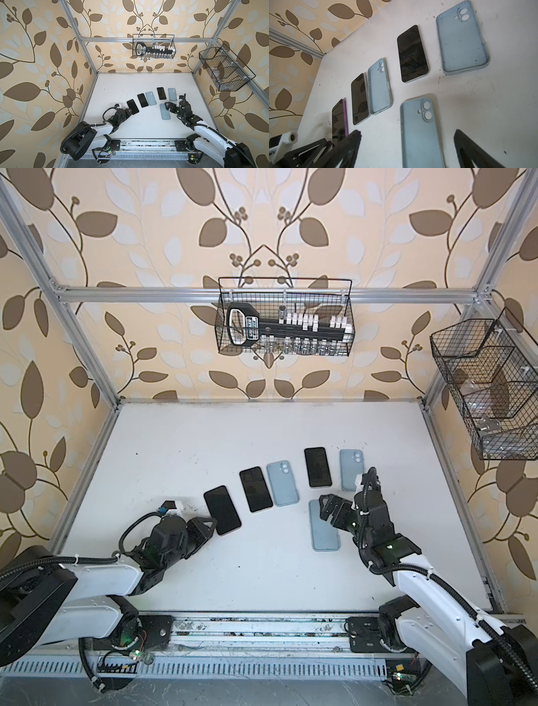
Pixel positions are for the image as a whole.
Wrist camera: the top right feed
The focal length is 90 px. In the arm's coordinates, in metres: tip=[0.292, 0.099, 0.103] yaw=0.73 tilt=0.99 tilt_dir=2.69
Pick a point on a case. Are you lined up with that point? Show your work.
Case: pixel (419, 138)
Going straight down, the gripper lands at: (432, 131)
Error right in the image ≈ -0.026 m
Error up in the image ≈ -0.011 m
Image right, in the arm's axes = (cos(yaw), sin(yaw)) = (cos(0.73), sin(0.73)) = (0.745, 0.667)
Image up, in the arm's axes = (-sin(yaw), cos(yaw)) = (-0.667, 0.745)
Move = error right × image right + error up × image up = -0.026 × (0.745, 0.667) + (-0.011) × (-0.667, 0.745) = (-0.012, -0.026) m
Target = tip + move = (0.292, 0.099) + (-0.012, -0.026) = (0.280, 0.073) m
Distance to move = √((-0.012)² + (-0.026)²) = 0.029 m
Lined up (within 0.02 m)? 0.029 ≥ 0.02, so no
